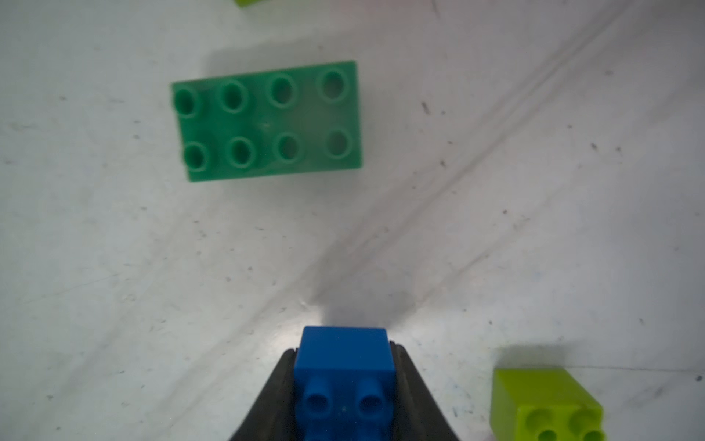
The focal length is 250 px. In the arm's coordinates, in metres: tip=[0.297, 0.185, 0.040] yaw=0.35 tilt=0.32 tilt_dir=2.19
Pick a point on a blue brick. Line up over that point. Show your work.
Blue brick: pixel (343, 366)
Going straight down, the gripper lands at: (344, 361)
Offset right in the image ≈ 0.002 m
Offset up in the image ≈ 0.010 m (measured parallel to the ground, though from here the point appears below the landing spot)
Image right, in the arm's axes = (cos(yaw), sin(yaw)) = (cos(0.35), sin(0.35)) = (0.939, 0.343)
Image up, in the arm's axes = (-sin(yaw), cos(yaw)) = (-0.343, 0.939)
Move = offset right * image right + offset up * image up = 0.002 * (0.939, 0.343) + 0.010 * (-0.343, 0.939) = (-0.002, 0.010) m
New position = tip + move = (0.297, 0.185) + (-0.002, 0.010) = (0.295, 0.195) m
Distance to move = sqrt((-0.002)^2 + 0.010^2) = 0.010 m
Already lined up (within 0.02 m)? 0.010 < 0.02, so yes
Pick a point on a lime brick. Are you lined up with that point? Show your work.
Lime brick: pixel (545, 404)
Going straight down, the gripper lands at: (344, 361)
Offset right in the image ≈ 0.081 m
Offset up in the image ≈ -0.018 m
Image right, in the arm's axes = (cos(yaw), sin(yaw)) = (cos(0.35), sin(0.35)) = (0.939, 0.343)
Image up, in the arm's axes = (-sin(yaw), cos(yaw)) = (-0.343, 0.939)
Move = offset right * image right + offset up * image up = 0.081 * (0.939, 0.343) + (-0.018) * (-0.343, 0.939) = (0.082, 0.011) m
New position = tip + move = (0.297, 0.185) + (0.082, 0.011) = (0.379, 0.196) m
Distance to move = sqrt(0.082^2 + 0.011^2) = 0.083 m
Lined up (within 0.02 m)? 0.083 >= 0.02, so no
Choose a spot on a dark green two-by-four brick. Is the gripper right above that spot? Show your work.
Dark green two-by-four brick: pixel (267, 120)
Going straight down, the gripper lands at: (344, 361)
Offset right in the image ≈ -0.027 m
Offset up in the image ≈ 0.083 m
Image right, in the arm's axes = (cos(yaw), sin(yaw)) = (cos(0.35), sin(0.35)) = (0.939, 0.343)
Image up, in the arm's axes = (-sin(yaw), cos(yaw)) = (-0.343, 0.939)
Move = offset right * image right + offset up * image up = -0.027 * (0.939, 0.343) + 0.083 * (-0.343, 0.939) = (-0.054, 0.069) m
New position = tip + move = (0.297, 0.185) + (-0.054, 0.069) = (0.243, 0.254) m
Distance to move = sqrt((-0.054)^2 + 0.069^2) = 0.088 m
Lined up (within 0.02 m)? 0.088 >= 0.02, so no
